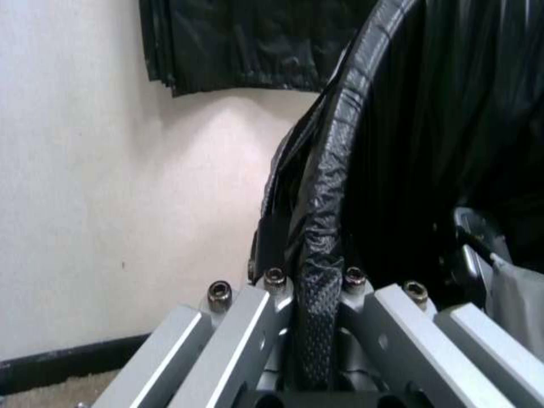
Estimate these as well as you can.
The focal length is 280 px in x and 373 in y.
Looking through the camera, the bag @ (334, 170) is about 0.11m away.
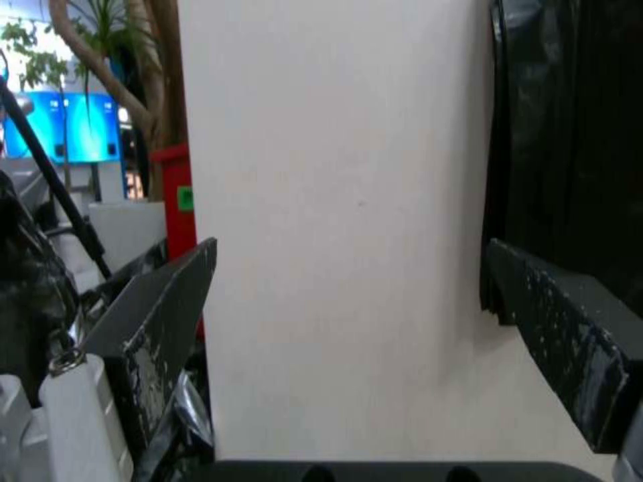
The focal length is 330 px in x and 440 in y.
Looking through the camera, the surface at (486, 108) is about 0.42m away.
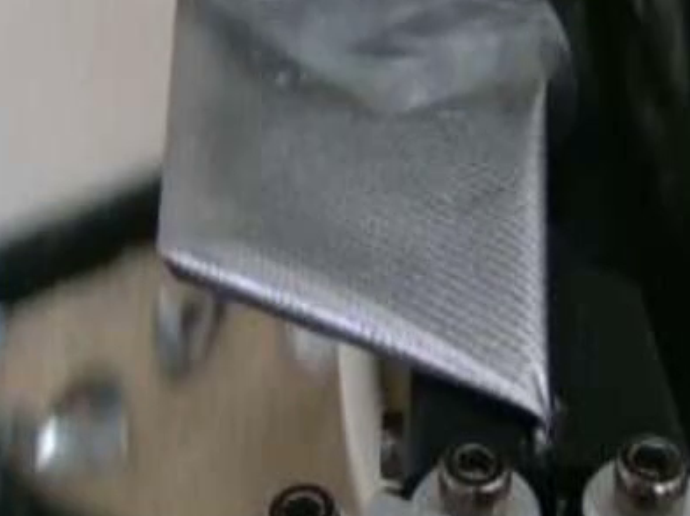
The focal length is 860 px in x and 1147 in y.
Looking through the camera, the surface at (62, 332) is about 0.61m away.
